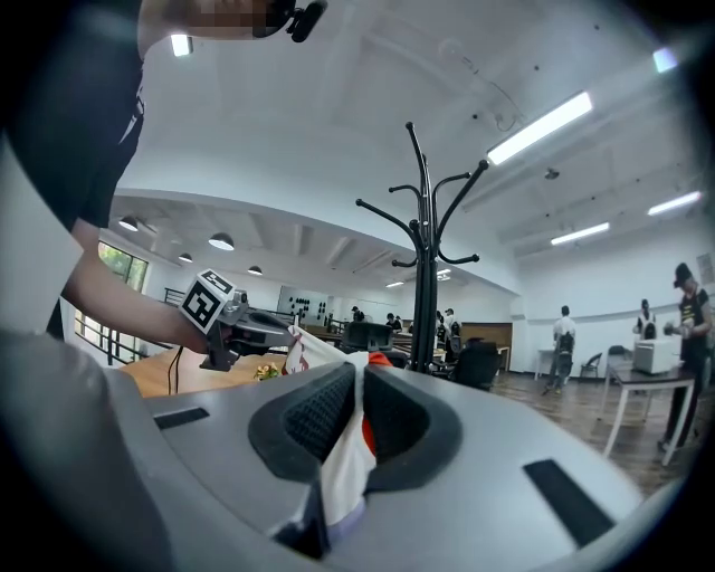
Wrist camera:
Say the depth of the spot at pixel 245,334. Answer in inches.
9.3 in.
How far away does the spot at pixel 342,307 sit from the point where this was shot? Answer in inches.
253.1 in.
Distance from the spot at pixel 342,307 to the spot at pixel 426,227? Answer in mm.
6172 mm.
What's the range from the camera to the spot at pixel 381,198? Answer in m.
2.118 m.
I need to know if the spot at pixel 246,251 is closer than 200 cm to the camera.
No.
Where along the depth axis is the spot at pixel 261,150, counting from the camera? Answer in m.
1.568 m.
